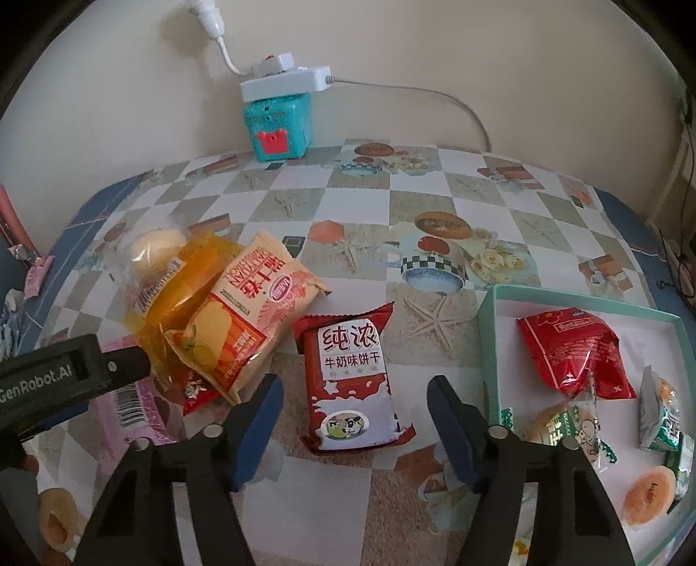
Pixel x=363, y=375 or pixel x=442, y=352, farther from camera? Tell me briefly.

Checking pixel x=363, y=375 against pixel x=442, y=352, the farther from the camera turns out to be pixel x=442, y=352.

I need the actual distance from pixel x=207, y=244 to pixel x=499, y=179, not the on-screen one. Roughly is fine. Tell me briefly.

In the real scene, pixel x=207, y=244 and pixel x=499, y=179 are separated by 0.34 m, point to point.

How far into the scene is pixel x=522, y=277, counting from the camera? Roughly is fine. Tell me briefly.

The depth of pixel x=522, y=277 is 0.19 m.

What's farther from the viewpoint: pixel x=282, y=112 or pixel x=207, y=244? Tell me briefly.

Comparing pixel x=282, y=112 with pixel x=207, y=244, the object at greater depth is pixel x=282, y=112.

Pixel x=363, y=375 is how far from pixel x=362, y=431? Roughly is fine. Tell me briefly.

Going straight from pixel x=362, y=431 to pixel x=363, y=375 covers 0.03 m.

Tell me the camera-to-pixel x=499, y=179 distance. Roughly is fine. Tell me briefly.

The camera is separated from pixel x=499, y=179 by 0.28 m.

